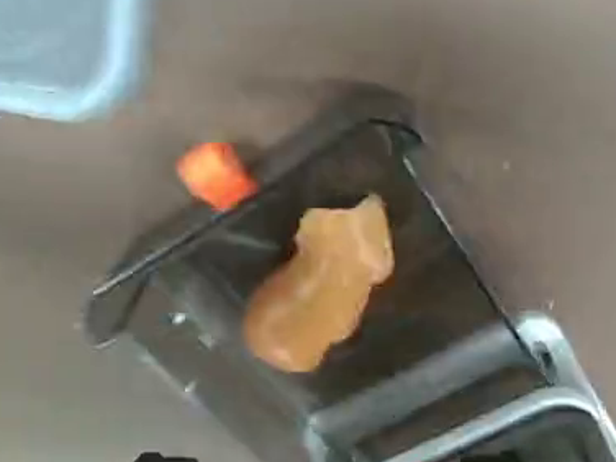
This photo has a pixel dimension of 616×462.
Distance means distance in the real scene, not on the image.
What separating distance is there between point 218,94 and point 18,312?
132mm

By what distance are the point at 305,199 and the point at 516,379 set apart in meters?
0.108

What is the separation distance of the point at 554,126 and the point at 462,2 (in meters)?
0.056

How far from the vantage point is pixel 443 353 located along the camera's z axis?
0.272 m

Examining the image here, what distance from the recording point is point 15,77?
0.229 m

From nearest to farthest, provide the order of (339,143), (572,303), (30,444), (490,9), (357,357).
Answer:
(490,9), (339,143), (572,303), (357,357), (30,444)

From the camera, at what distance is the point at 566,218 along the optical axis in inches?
9.48

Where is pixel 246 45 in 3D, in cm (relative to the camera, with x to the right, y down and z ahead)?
(-2.0, -6.2, 21.9)

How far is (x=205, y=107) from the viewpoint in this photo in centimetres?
23.0

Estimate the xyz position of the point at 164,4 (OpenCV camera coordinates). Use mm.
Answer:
(-46, -73, 215)

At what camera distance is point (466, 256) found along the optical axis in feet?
0.826

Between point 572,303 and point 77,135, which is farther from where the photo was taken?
point 572,303

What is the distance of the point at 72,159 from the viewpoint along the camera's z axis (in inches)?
9.59

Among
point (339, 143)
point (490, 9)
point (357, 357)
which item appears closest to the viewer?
point (490, 9)

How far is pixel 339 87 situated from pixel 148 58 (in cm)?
6.5

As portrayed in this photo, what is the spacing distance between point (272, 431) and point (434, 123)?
0.168 meters

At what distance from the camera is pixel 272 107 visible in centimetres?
22.9

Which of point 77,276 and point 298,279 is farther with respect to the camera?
point 77,276

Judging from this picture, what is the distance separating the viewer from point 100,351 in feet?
0.938

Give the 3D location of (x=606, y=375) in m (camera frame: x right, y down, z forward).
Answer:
(0.138, 0.067, 0.276)

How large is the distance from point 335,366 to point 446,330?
53 mm

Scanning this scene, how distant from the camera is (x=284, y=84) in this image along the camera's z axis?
0.224 m

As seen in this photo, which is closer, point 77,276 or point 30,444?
point 77,276
